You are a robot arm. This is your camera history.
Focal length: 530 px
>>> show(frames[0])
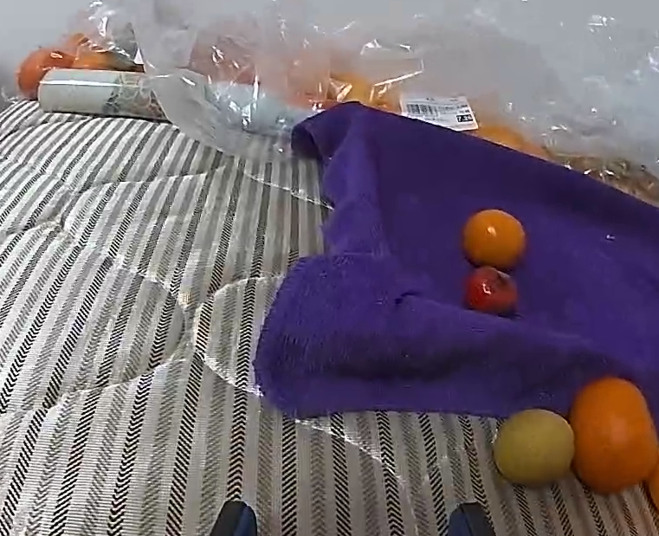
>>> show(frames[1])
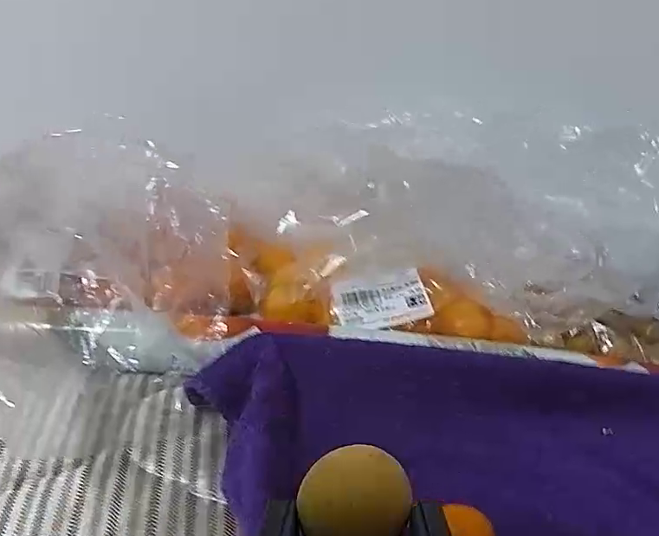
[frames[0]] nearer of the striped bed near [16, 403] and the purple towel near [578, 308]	the striped bed
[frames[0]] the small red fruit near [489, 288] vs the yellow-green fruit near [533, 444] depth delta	6.2 centimetres
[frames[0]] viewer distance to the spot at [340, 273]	16.2 centimetres
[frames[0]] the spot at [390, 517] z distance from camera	13.9 centimetres
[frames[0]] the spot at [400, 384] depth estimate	16.8 centimetres
